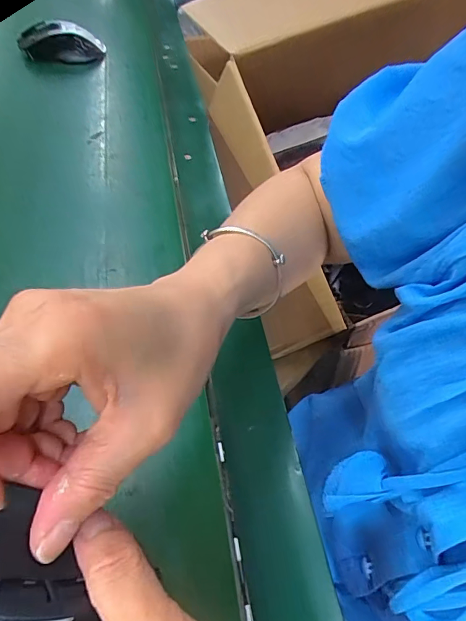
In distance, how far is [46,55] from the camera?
60.5cm

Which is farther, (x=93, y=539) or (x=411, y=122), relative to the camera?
(x=411, y=122)

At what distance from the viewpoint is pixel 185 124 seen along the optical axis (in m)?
0.55

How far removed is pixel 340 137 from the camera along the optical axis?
0.890 feet

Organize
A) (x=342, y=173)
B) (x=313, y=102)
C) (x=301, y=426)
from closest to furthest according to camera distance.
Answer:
1. (x=342, y=173)
2. (x=301, y=426)
3. (x=313, y=102)

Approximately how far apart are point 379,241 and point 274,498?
17.2 cm

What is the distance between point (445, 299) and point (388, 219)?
0.06 meters

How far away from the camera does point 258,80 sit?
60.1 centimetres

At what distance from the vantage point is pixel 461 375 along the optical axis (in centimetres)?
20.2

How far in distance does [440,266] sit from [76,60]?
606mm

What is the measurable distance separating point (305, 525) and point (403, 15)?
628 mm

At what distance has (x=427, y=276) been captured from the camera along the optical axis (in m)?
0.22

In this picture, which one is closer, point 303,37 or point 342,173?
point 342,173

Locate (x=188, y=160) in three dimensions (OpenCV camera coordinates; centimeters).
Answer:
(-5.0, -17.0, 50.0)

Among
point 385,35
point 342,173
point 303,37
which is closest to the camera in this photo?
point 342,173

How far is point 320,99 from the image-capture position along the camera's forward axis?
67.8 cm

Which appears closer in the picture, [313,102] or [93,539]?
[93,539]

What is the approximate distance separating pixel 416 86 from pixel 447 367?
15.3 centimetres

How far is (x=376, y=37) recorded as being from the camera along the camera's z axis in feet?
1.95

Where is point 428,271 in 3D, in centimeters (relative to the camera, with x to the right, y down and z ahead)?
(9.8, -2.0, 22.3)

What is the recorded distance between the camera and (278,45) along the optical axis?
0.55m

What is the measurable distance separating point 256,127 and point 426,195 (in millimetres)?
355

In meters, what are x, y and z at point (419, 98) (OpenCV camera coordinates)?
(0.100, -0.114, 0.239)
